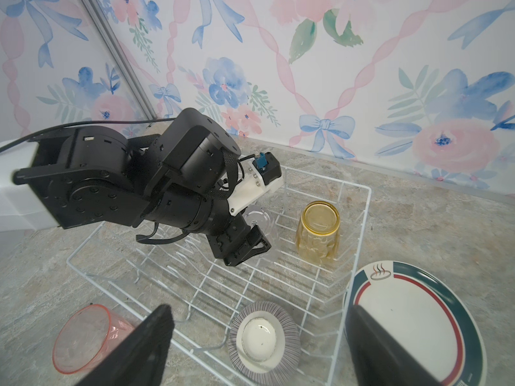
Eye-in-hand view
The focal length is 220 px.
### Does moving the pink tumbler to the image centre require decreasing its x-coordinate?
no

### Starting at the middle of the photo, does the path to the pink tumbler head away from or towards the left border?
towards

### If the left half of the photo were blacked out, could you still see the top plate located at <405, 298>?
yes

